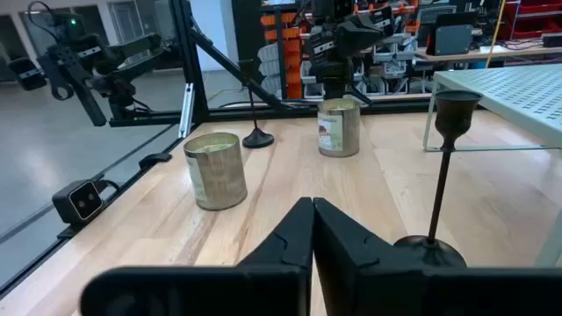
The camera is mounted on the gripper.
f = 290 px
1. Find the distance between the spot at x=158, y=181 and the spot at x=262, y=190.
A: 19.6 centimeters B: 31.5 centimeters
A
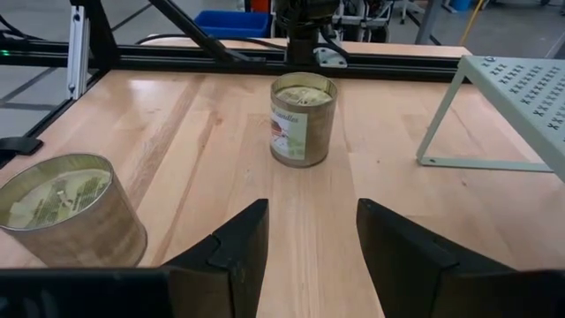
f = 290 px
2. Find the distance between the spot at x=508, y=133 and the spot at x=146, y=20.
A: 332.6 centimeters B: 528.4 centimeters
A
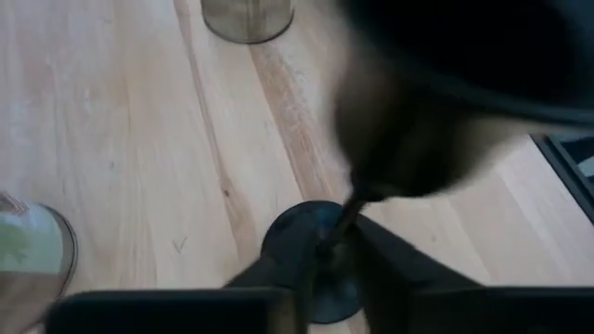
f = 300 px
3. Find the distance between the spot at x=239, y=15 and the spot at x=498, y=281.
A: 25.0 centimeters B: 36.4 centimeters
A
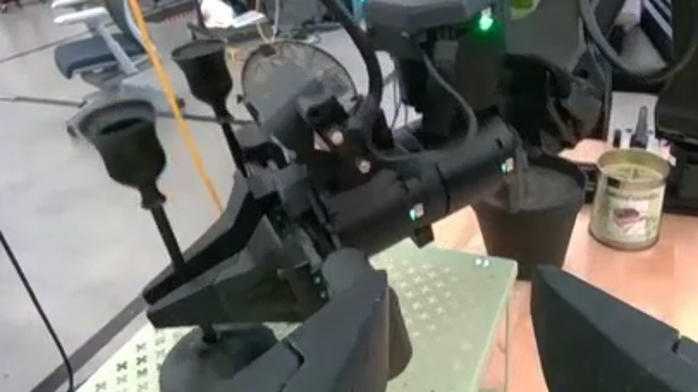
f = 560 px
4. Find the distance between the spot at x=492, y=73 and the spot at x=446, y=12.
A: 7.0 centimeters B: 4.5 centimeters
B
